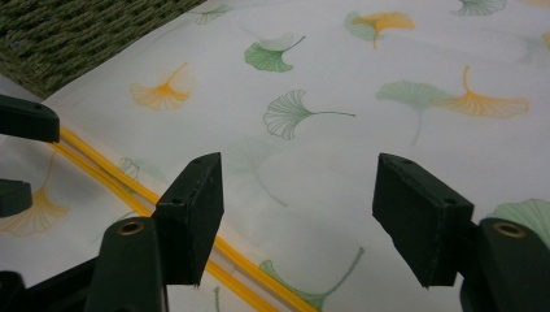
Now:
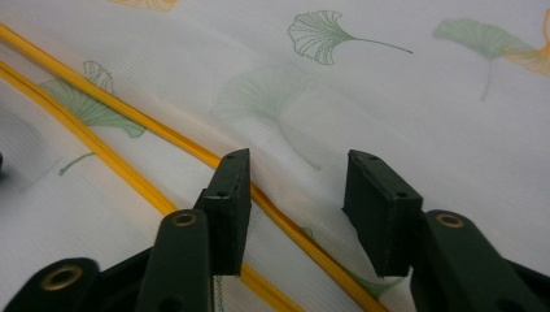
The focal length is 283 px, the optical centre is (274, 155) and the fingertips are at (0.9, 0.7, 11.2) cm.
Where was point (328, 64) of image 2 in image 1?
[292, 138]
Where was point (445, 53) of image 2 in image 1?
[385, 111]
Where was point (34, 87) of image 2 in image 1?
[95, 169]
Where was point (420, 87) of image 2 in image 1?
[364, 141]
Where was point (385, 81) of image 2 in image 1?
[336, 142]
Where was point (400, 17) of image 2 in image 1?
[349, 89]
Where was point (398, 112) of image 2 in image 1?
[347, 164]
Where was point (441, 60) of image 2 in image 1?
[382, 117]
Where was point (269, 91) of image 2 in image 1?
[248, 159]
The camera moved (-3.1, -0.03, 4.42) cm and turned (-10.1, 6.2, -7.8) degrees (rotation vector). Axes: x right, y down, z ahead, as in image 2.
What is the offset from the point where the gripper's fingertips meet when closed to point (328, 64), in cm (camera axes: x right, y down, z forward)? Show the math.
Same point in image 1: (292, 138)
Lens distortion: small
Without the rotation = (292, 138) rotated by (10.1, -6.2, 7.8) degrees = (267, 88)
Disparity in x = 267 - 328 = -61 px
Pixels from centre = 267 - 274 = -7 px
Depth = (focal length * move right - pixels from centre * move ahead) / disparity = (283 * (-3.1) - (-7) * 4.42) / (-61) = (-877.3 - (-30.94)) / (-61) = -846.36 / (-61) = 13.9 cm
Right of the camera = (x - centre x) * depth / focal length = (328 - 274) * 13.9 / 283 = 2.7 cm
Down from the camera = (y - centre y) * depth / focal length = (64 - 155) * 13.9 / 283 = -4.5 cm
Offset = (right, down, depth) - fingertips = (2.7, -4.5, 13.9) - (0.9, 0.7, 11.2) = (1.8, -5.2, 2.7) cm
Between the fingers? no
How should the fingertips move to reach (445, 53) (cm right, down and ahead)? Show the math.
Same point in image 1: (385, 111)
Lens distortion: small
Without the rotation = (385, 111) rotated by (10.1, -6.2, 7.8) degrees = (363, 74)
Disparity in x = 363 - 445 = -82 px
Pixels from centre = 363 - 274 = 89 px
Depth = (focal length * move right - pixels from centre * move ahead) / disparity = (283 * (-3.1) - 89 * 4.42) / (-82) = (-877.3 - 393.38) / (-82) = -1270.68 / (-82) = 15.5 cm
Right of the camera = (x - centre x) * depth / focal length = (445 - 274) * 15.5 / 283 = 9.4 cm
Down from the camera = (y - centre y) * depth / focal length = (53 - 155) * 15.5 / 283 = -5.6 cm
Offset = (right, down, depth) - fingertips = (9.4, -5.6, 15.5) - (0.9, 0.7, 11.2) = (8.5, -6.3, 4.3) cm
Between the fingers? no
